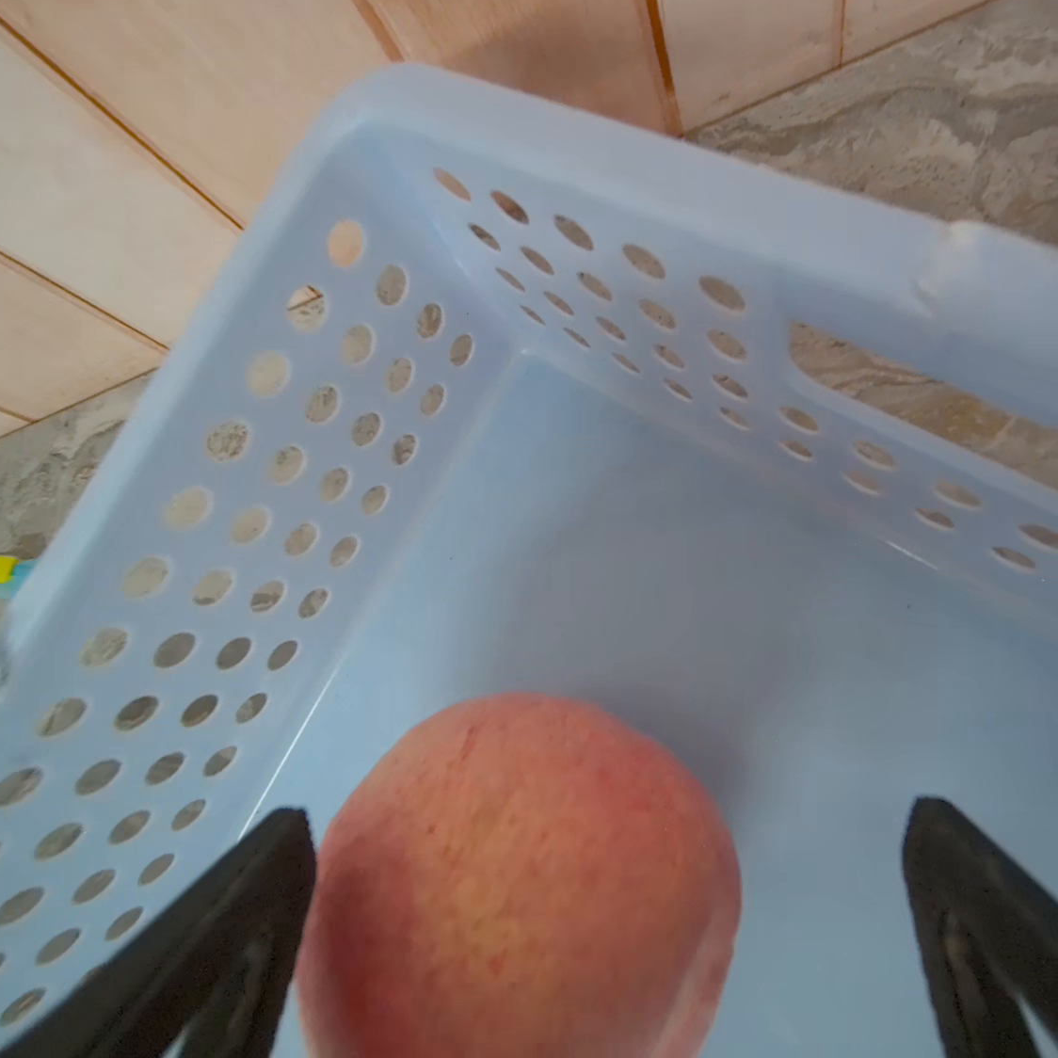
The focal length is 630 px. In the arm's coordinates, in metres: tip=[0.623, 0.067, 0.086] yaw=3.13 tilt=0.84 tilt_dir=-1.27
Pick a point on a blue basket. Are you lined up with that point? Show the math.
Blue basket: at (451, 479)
Going straight down, the gripper lands at: (604, 845)
Error right in the picture ≈ -0.060 m
Error up in the picture ≈ 0.074 m
Picture right, in the arm's axes = (cos(yaw), sin(yaw)) = (cos(3.13), sin(3.13)) = (-1.000, 0.012)
Picture up, in the arm's axes = (-sin(yaw), cos(yaw)) = (-0.012, -1.000)
Move = error right × picture right + error up × picture up = -0.060 × (-1.000, 0.012) + 0.074 × (-0.012, -1.000) = (0.059, -0.075) m
Goal = tip + move = (0.623, 0.067) + (0.059, -0.075) = (0.682, -0.008) m
Length of the move = √(0.059² + (-0.075)²) = 0.095 m
Lined up (within 0.02 m)? 0.095 ≥ 0.02, so no
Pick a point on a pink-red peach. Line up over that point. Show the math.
Pink-red peach: at (526, 906)
Going straight down, the gripper lands at: (604, 845)
Error right in the picture ≈ -0.007 m
Error up in the picture ≈ -0.006 m
Picture right, in the arm's axes = (cos(yaw), sin(yaw)) = (cos(3.13), sin(3.13)) = (-1.000, 0.012)
Picture up, in the arm's axes = (-sin(yaw), cos(yaw)) = (-0.012, -1.000)
Move = error right × picture right + error up × picture up = -0.007 × (-1.000, 0.012) + (-0.006) × (-0.012, -1.000) = (0.007, 0.006) m
Goal = tip + move = (0.623, 0.067) + (0.007, 0.006) = (0.630, 0.073) m
Length of the move = √(0.007² + 0.006²) = 0.009 m
Lined up to begin with (within 0.02 m)? 0.009 < 0.02, so yes
